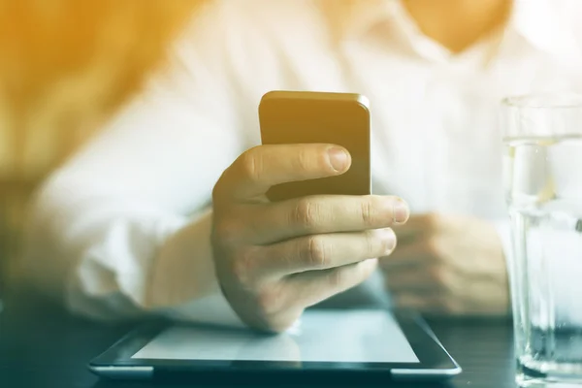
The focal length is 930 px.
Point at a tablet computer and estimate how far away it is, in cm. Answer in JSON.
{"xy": [284, 350], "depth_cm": 48.9}
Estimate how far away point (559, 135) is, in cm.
44.2
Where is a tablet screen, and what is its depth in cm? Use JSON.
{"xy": [291, 343], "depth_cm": 50.6}
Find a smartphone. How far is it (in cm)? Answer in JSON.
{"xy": [319, 129], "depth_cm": 47.2}
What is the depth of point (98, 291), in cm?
63.2
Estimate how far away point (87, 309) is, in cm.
62.8
